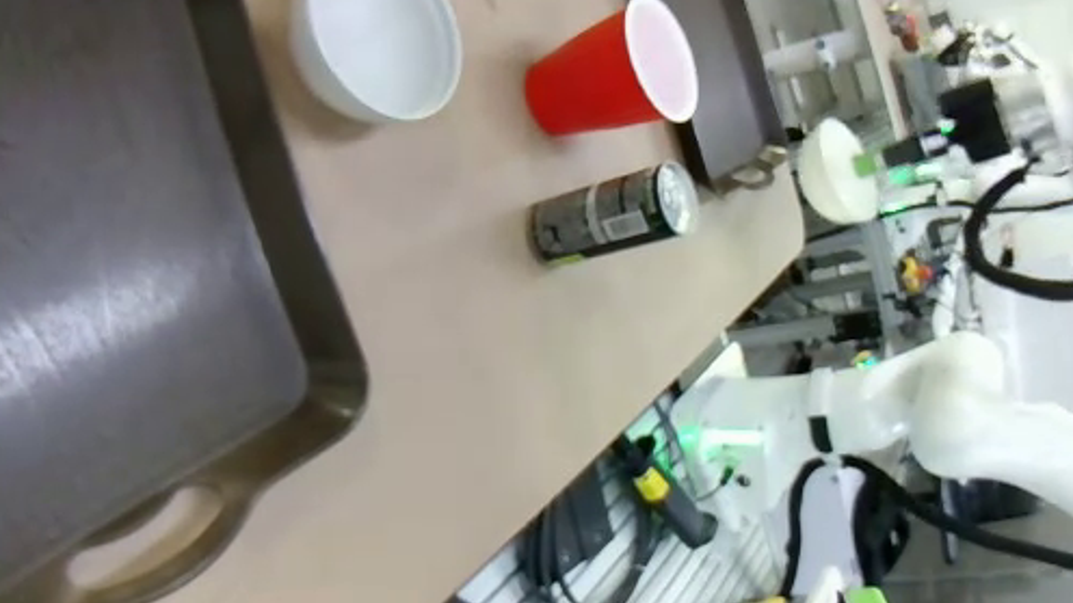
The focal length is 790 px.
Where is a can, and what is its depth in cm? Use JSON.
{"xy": [645, 206], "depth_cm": 50.2}
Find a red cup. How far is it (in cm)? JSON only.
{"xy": [626, 74], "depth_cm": 52.0}
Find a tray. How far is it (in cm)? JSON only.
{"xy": [126, 325], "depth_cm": 30.4}
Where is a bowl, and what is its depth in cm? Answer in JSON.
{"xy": [375, 33], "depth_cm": 44.7}
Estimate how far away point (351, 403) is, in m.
0.383
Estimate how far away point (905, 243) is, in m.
2.325
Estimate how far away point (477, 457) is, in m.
0.488
